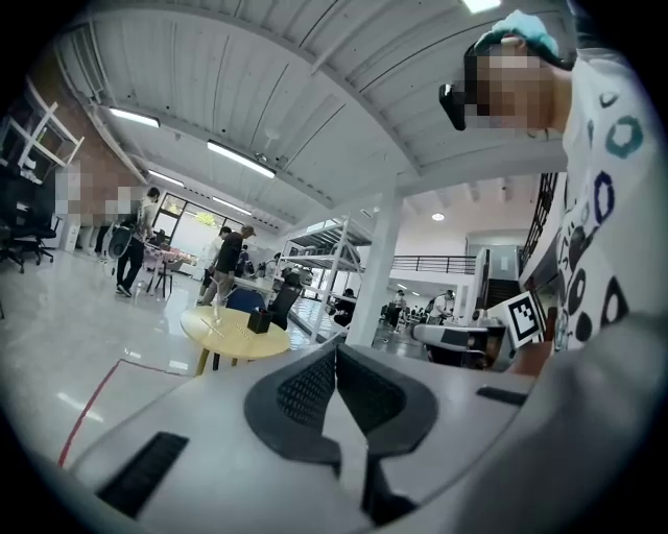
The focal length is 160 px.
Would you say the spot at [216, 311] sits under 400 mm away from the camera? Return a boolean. false
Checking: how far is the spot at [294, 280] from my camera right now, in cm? 215.3 cm
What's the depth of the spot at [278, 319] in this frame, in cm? 194.5 cm
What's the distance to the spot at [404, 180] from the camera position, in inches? 79.5 in
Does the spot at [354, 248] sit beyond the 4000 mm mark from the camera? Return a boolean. false
